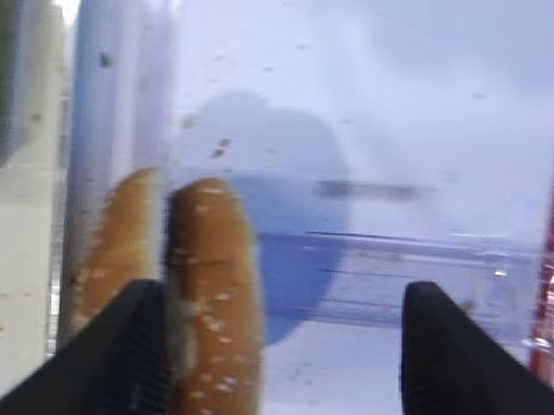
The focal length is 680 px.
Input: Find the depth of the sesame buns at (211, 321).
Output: 205 millimeters
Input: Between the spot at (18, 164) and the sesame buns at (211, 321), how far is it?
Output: 130 millimeters
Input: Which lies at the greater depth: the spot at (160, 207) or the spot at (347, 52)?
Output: the spot at (347, 52)
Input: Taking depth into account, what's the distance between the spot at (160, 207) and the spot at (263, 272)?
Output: 84 millimeters
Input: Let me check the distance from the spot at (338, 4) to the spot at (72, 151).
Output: 124 millimeters
